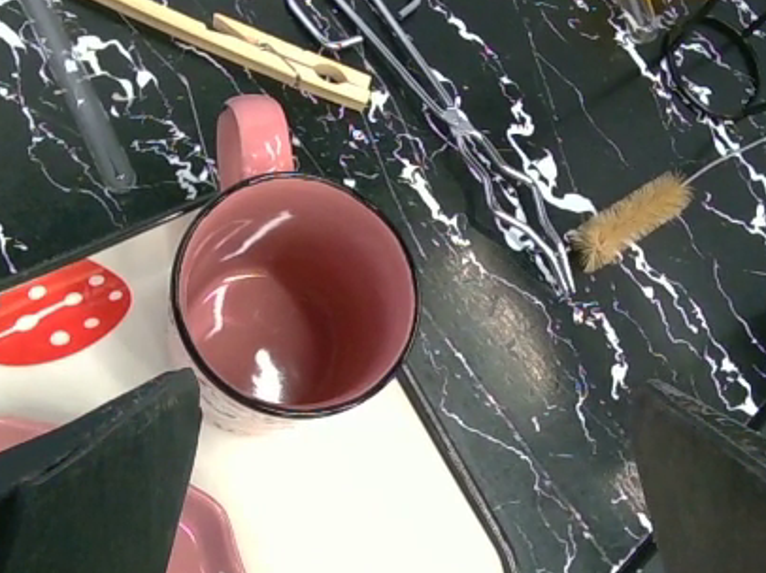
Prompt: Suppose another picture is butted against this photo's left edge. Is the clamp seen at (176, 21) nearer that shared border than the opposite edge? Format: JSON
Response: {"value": "yes"}

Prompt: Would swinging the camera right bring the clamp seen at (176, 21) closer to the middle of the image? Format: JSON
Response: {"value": "no"}

